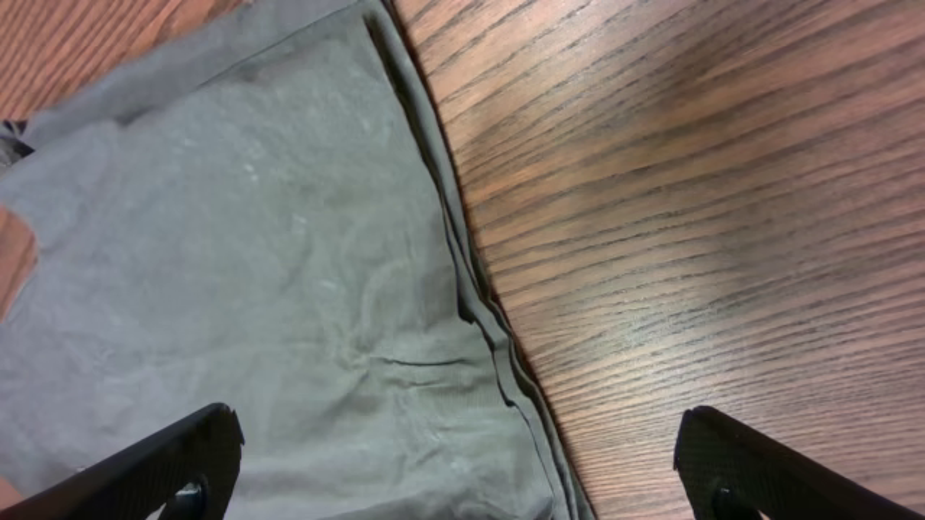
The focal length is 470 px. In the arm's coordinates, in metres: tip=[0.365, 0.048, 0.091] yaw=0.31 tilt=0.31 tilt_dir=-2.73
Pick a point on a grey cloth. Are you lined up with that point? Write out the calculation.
Grey cloth: at (260, 289)
Where the gripper would land: (538, 240)
Gap right in the picture ≈ -0.139 m
Gap up in the picture ≈ -0.048 m
Picture right, in the arm's axes = (cos(yaw), sin(yaw)) = (cos(0.31), sin(0.31)) = (0.952, 0.305)
Picture up, in the arm's axes = (-sin(yaw), cos(yaw)) = (-0.305, 0.952)
Move = gap right × picture right + gap up × picture up = -0.139 × (0.952, 0.305) + (-0.048) × (-0.305, 0.952) = (-0.118, -0.088) m
Goal = tip + move = (0.365, 0.048) + (-0.118, -0.088) = (0.247, -0.040) m
Length of the move = √((-0.118)² + (-0.088)²) = 0.147 m
Lined up (within 0.02 m)? 0.147 ≥ 0.02, so no
